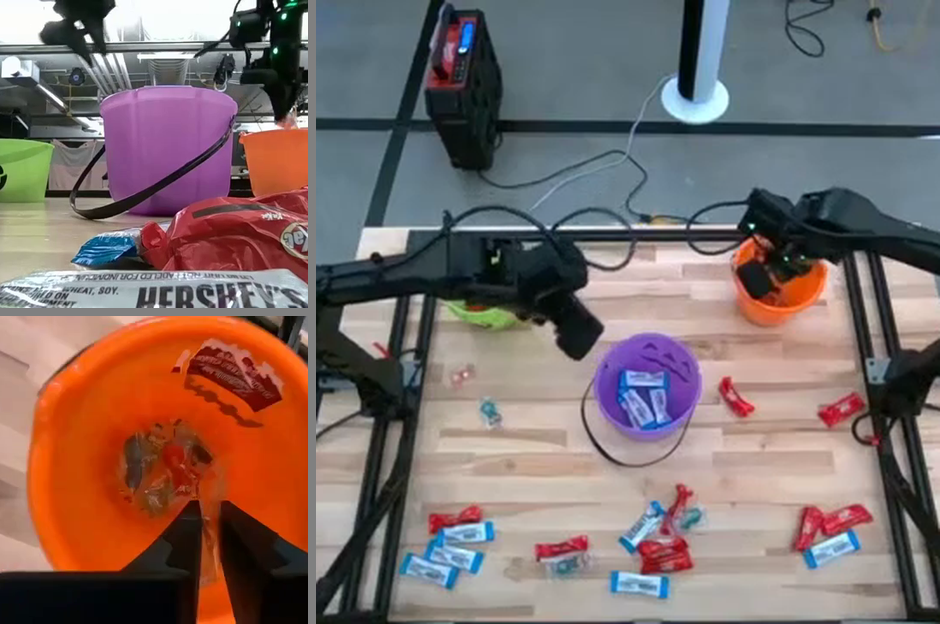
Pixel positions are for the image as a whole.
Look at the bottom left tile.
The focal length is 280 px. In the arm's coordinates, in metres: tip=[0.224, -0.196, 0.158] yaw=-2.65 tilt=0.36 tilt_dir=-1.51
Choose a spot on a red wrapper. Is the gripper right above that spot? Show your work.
Red wrapper: at (176, 457)
Going straight down, the gripper lands at: (175, 481)
Offset right in the picture ≈ 0.000 m
Offset up in the picture ≈ 0.021 m
Picture right, in the arm's axes = (cos(yaw), sin(yaw)) = (cos(-2.65), sin(-2.65)) = (-0.882, -0.472)
Picture up, in the arm's axes = (-sin(yaw), cos(yaw)) = (0.472, -0.882)
Move = offset right * picture right + offset up * picture up = 0.000 * (-0.882, -0.472) + 0.021 * (0.472, -0.882) = (0.010, -0.019) m
New position = tip + move = (0.224, -0.196) + (0.010, -0.019) = (0.234, -0.215) m
Distance to move = sqrt(0.010^2 + (-0.019)^2) = 0.021 m
Lined up (within 0.02 m)? 0.021 >= 0.02, so no
